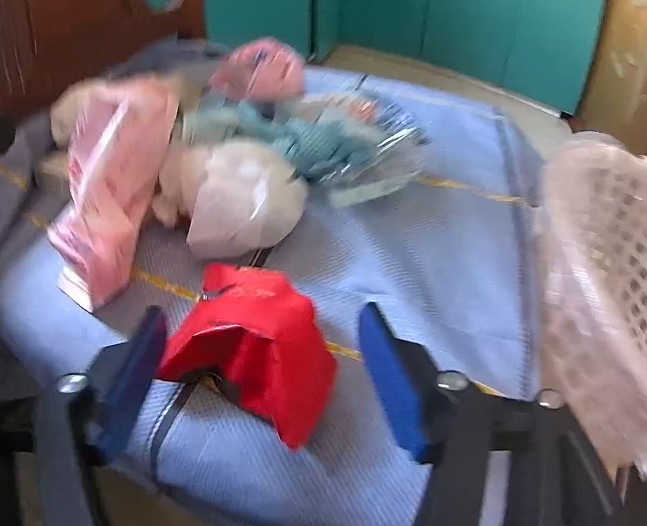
Prompt: Point (119, 32): less than 10 cm from camera?
Response: No.

Prompt: The pink bag at (115, 189): less than 40 cm from camera?
Response: Yes.

Prompt: The white bag at (245, 202): less than 40 cm from camera?
Response: Yes.

Prompt: Point (433, 343): less than 7.4 cm from camera?
Response: No.

Prompt: The red bag at (258, 360): less than 6 cm from camera?
Response: No.

Prompt: Point (410, 281): less than 50 cm from camera?
Response: Yes.

